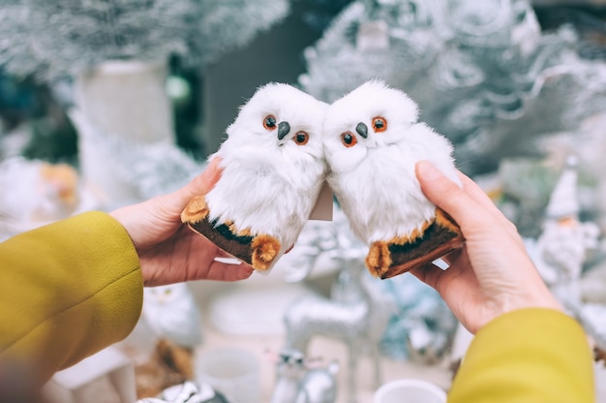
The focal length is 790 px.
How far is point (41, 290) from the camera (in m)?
0.580
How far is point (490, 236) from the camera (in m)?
0.564
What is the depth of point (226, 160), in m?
0.601
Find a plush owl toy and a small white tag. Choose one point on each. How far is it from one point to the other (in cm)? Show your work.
Plush owl toy: pixel (387, 177), depth: about 57.1 cm
Small white tag: pixel (323, 204), depth: about 63.8 cm
Offset in the image plane: about 4.8 cm
Depth offset = 63.8 - 57.1 = 6.7 cm
Straight-line distance = sqrt(offset in the image plane^2 + depth offset^2) = sqrt(4.8^2 + 6.7^2) = 8.2 cm
